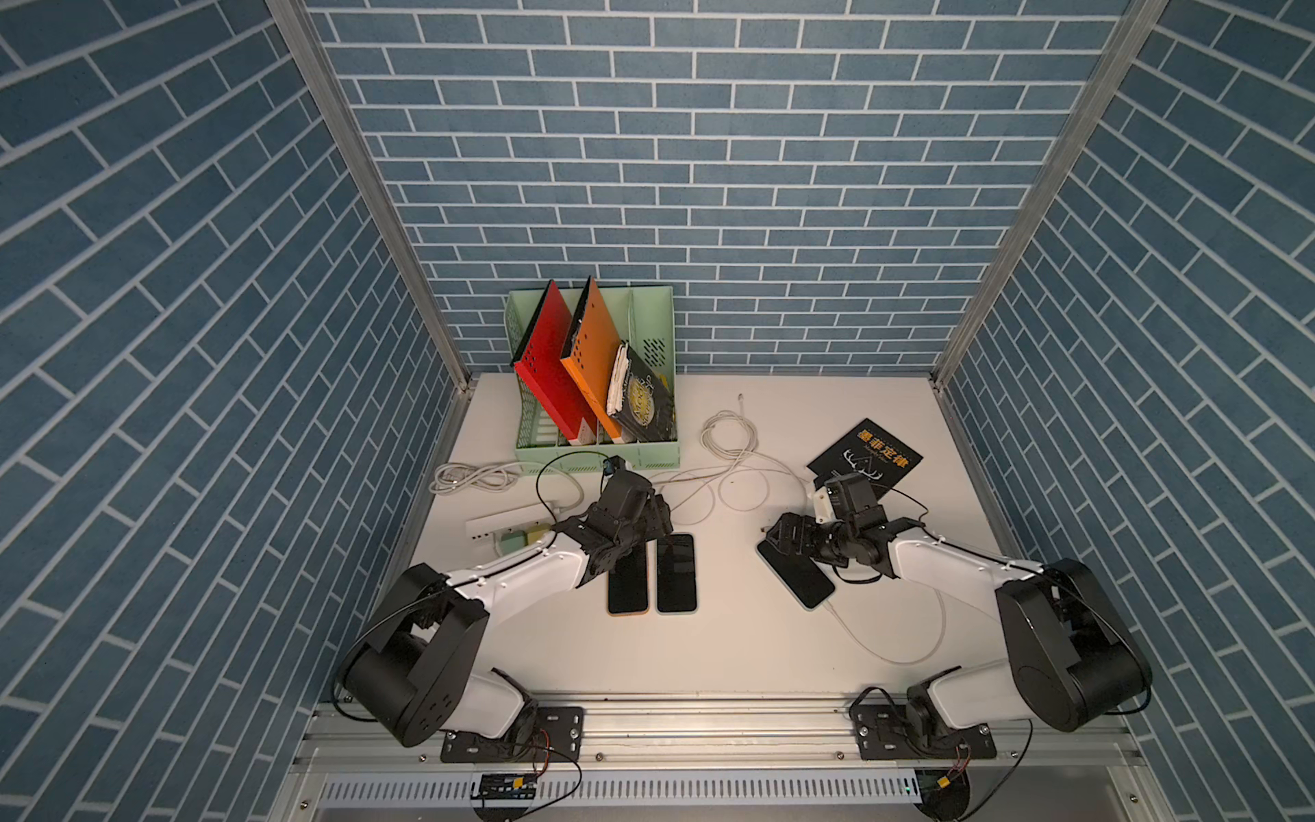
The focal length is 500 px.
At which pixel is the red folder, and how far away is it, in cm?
(539, 362), 86.6 cm
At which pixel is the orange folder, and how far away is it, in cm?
(592, 338), 89.7 cm
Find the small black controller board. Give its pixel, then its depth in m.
(492, 786), 0.734 m
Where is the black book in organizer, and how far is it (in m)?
(640, 405), 0.995 m
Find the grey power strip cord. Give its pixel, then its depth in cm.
(495, 474), 99.3 cm
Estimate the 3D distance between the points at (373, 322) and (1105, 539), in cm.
129.1
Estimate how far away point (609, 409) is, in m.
0.908
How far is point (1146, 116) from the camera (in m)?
0.727
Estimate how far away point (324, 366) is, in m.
0.791
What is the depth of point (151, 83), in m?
0.526
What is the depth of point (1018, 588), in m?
0.472
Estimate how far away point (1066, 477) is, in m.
0.872
